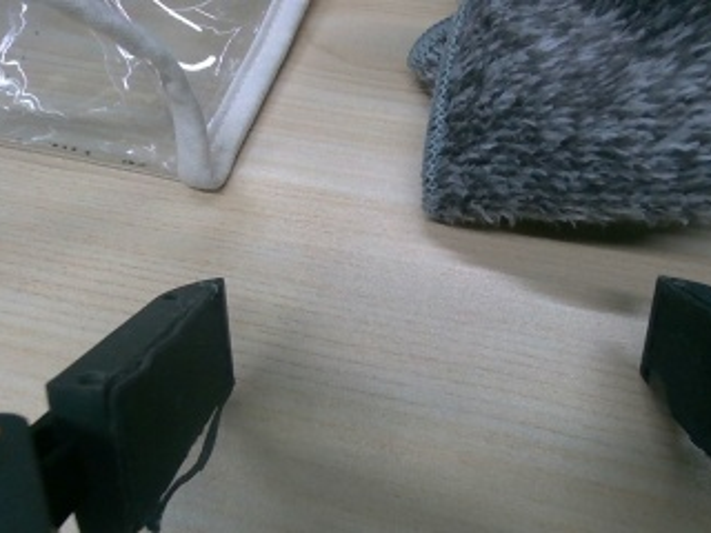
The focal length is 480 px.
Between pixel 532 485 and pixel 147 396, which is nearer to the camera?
pixel 147 396

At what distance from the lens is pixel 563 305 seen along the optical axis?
10.5 cm

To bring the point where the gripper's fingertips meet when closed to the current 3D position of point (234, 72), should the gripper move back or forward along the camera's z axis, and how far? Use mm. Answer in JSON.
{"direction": "forward", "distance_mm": 43}

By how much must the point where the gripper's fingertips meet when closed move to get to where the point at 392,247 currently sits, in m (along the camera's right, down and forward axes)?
(-0.009, -0.011, 0.006)

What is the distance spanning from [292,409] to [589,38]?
100 mm

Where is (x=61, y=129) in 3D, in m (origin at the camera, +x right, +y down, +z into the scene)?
(-0.088, -0.041, 0.151)

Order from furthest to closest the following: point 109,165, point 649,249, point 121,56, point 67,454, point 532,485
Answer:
point 121,56
point 109,165
point 649,249
point 532,485
point 67,454

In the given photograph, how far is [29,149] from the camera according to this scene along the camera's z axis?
14.9cm

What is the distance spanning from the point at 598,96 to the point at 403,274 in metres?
0.055

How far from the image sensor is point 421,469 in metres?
0.093

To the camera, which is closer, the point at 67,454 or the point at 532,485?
the point at 67,454

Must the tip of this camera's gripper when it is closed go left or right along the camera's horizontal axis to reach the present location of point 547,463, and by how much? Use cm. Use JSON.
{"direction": "right", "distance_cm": 1.9}

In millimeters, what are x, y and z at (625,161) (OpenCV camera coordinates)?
(51, -20, 87)

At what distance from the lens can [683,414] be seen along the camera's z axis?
7.2cm

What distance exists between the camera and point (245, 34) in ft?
0.540

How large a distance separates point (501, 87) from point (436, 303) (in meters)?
0.048

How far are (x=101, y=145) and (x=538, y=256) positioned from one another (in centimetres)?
12.6

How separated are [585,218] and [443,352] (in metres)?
0.041

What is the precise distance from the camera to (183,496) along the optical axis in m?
0.096

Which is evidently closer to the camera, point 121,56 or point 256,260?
point 256,260

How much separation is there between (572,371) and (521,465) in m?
0.022

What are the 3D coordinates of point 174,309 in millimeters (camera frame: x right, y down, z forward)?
(-27, 7, 75)

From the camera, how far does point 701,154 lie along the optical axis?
0.270 feet

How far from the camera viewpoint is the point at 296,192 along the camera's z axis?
129 mm

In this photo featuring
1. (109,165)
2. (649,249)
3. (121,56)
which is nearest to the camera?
(649,249)

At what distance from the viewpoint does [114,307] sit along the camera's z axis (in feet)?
0.390

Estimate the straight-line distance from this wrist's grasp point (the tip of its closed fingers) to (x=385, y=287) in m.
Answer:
0.011
